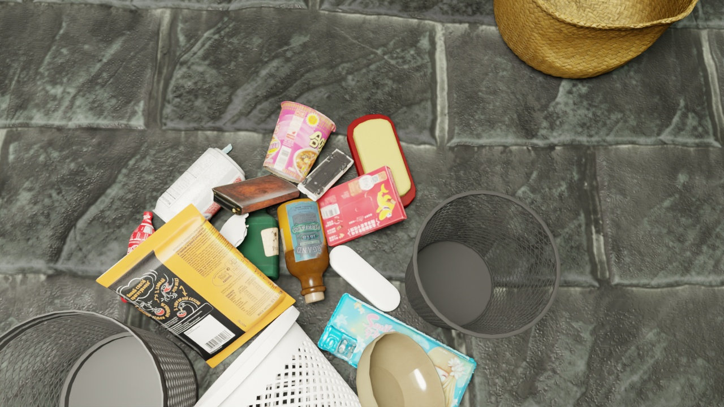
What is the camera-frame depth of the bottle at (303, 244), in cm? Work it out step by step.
Opposite edges: (295, 199), (314, 302)
Real size across the line of sight ≈ 16.3 cm
Size in the image = sqrt((314 - 295)^2 + (302 - 199)^2) = 105 px
Focal length ≈ 520 px
Distance = focal length * real size / size in the image = 520 * 16.3 / 105 = 80.7 cm
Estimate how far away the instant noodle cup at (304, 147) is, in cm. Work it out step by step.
Opposite edges: (311, 108), (282, 178)
Real size across the line of sight ≈ 12.4 cm
Size in the image = sqrt((311 - 282)^2 + (178 - 108)^2) = 76 px
Distance = focal length * real size / size in the image = 520 * 12.4 / 76 = 84.8 cm
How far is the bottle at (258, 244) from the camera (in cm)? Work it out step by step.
Opposite edges: (265, 209), (265, 274)
Real size across the line of sight ≈ 10.2 cm
Size in the image = 274 - 209 = 65 px
Distance = focal length * real size / size in the image = 520 * 10.2 / 65 = 81.6 cm
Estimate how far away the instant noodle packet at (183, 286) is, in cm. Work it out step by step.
Opposite edges: (142, 242), (248, 340)
Real size across the line of sight ≈ 20.2 cm
Size in the image = sqrt((248 - 142)^2 + (340 - 242)^2) = 144 px
Distance = focal length * real size / size in the image = 520 * 20.2 / 144 = 72.9 cm
